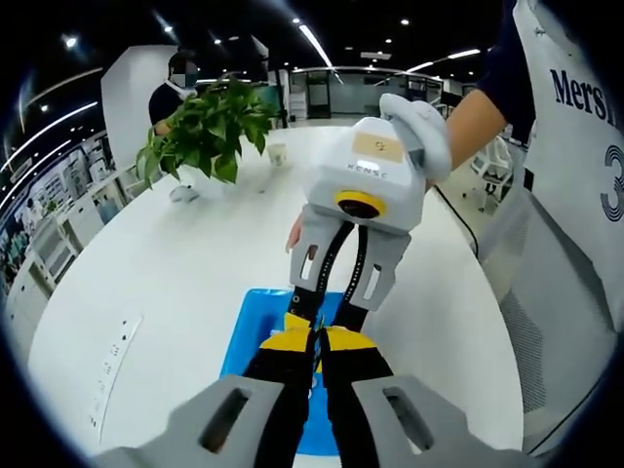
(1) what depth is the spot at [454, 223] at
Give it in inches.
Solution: I'd say 15.0 in.
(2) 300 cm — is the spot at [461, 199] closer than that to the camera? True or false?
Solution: True
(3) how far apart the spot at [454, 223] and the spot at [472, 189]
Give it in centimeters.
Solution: I'd say 262.9 cm.
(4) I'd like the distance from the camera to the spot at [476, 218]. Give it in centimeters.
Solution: Looks like 163.6 cm.
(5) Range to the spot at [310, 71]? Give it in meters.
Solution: The spot at [310, 71] sits about 4.651 m away.
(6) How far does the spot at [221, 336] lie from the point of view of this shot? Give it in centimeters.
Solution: 22.4 cm or so.
